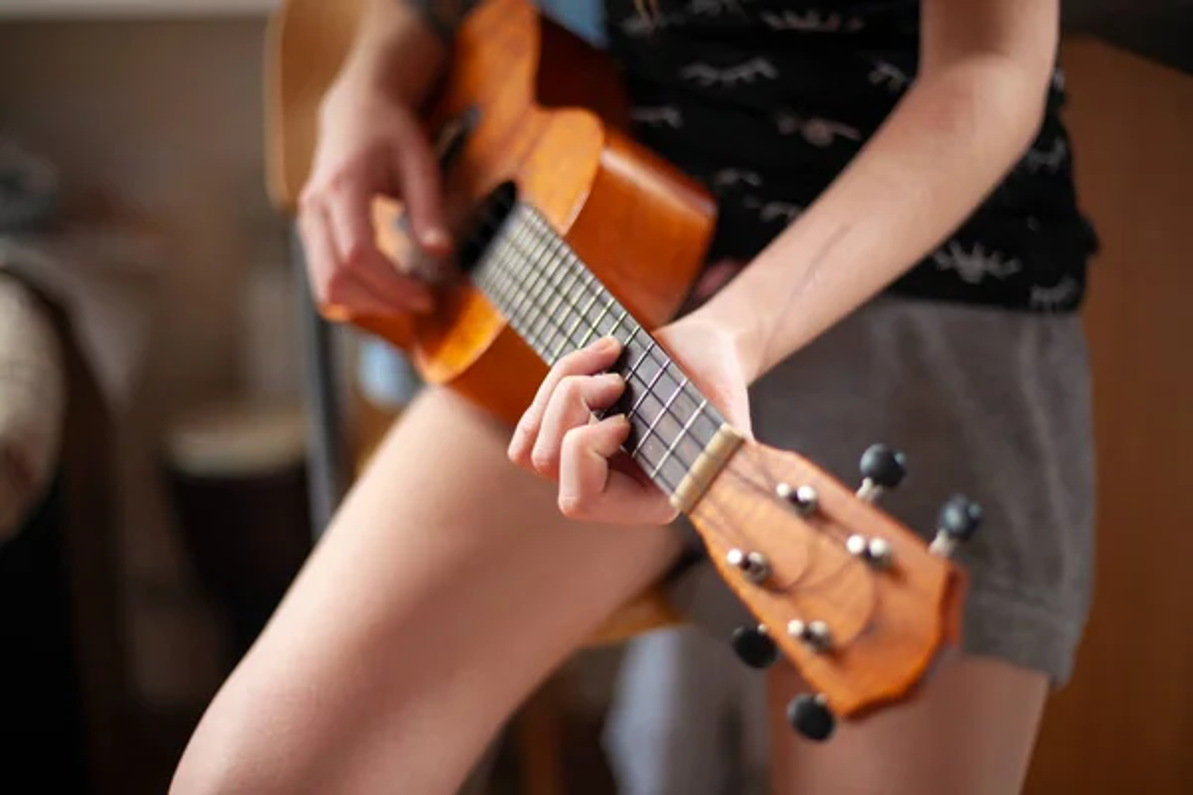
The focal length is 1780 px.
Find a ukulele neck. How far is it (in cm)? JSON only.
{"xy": [587, 318], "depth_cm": 80.9}
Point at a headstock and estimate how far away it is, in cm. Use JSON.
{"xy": [834, 577], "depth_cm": 67.0}
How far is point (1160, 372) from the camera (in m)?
0.975
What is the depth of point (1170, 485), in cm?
98.0
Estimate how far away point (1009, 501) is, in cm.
88.0
